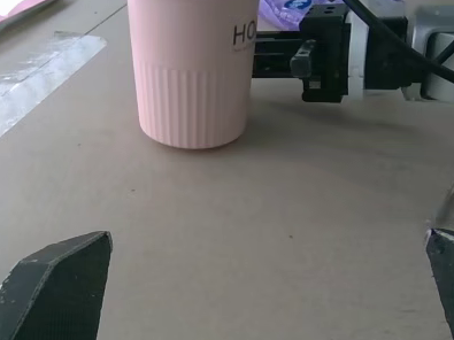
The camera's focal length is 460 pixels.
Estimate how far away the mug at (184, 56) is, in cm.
28.5
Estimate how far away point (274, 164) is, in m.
0.299
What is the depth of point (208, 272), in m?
0.228
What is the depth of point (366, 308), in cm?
21.7
